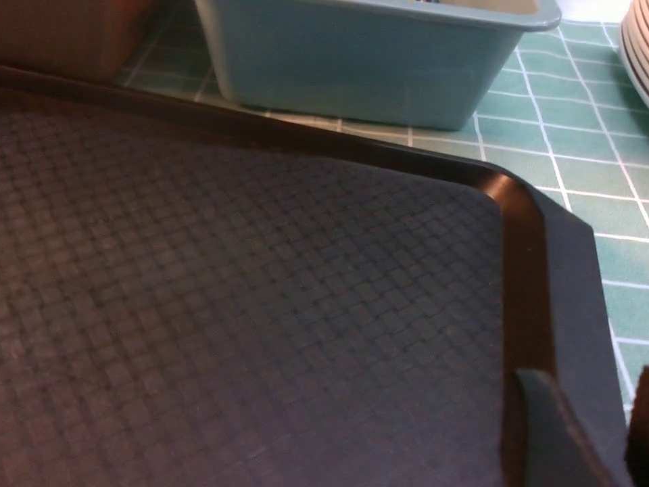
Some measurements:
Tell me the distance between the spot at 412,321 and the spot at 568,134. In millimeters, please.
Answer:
232 mm
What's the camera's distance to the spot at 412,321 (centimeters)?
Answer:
28.0 cm
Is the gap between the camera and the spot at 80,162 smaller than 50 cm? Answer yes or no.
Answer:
Yes
